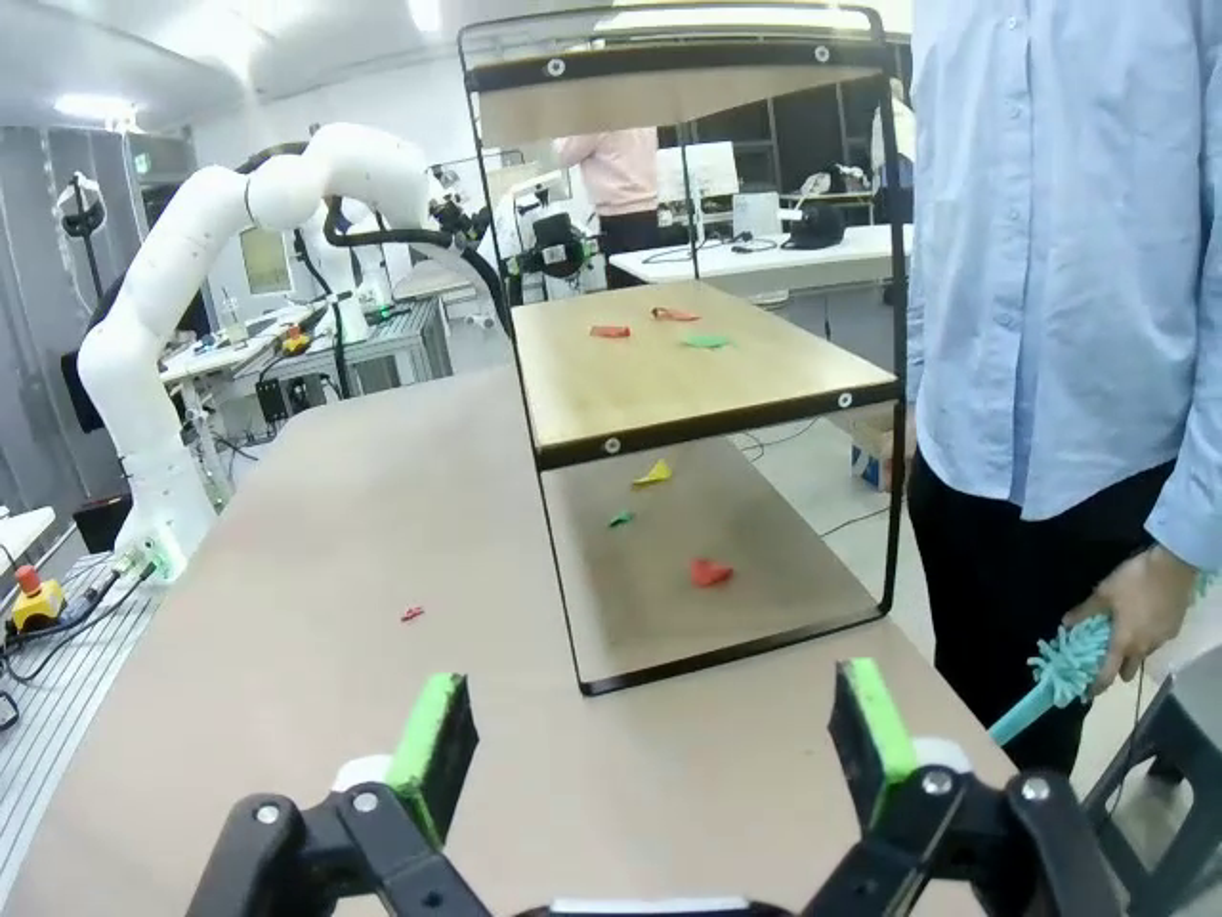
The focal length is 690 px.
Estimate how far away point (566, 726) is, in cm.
38.1
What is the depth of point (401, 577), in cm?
55.6
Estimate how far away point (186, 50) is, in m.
3.287
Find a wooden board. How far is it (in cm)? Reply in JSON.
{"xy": [646, 386], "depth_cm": 40.1}
